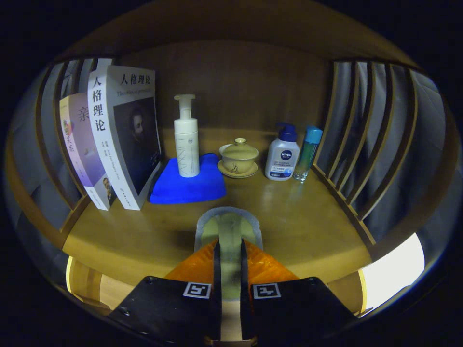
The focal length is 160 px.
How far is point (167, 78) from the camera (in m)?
0.253
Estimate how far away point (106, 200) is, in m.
0.212
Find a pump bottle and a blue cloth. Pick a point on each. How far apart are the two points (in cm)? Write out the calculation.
Pump bottle: at (186, 137), depth ≈ 25.5 cm
Blue cloth: at (188, 185), depth ≈ 26.4 cm
Offset in the image plane ≈ 9.5 cm
Depth offset = 26.4 − 25.5 = 0.9 cm
Total distance = √(offset in the image plane² + depth offset²) = √(9.5² + 0.9²) = 9.5 cm
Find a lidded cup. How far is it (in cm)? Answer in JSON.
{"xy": [238, 156], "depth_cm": 29.5}
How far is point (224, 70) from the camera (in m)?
0.256
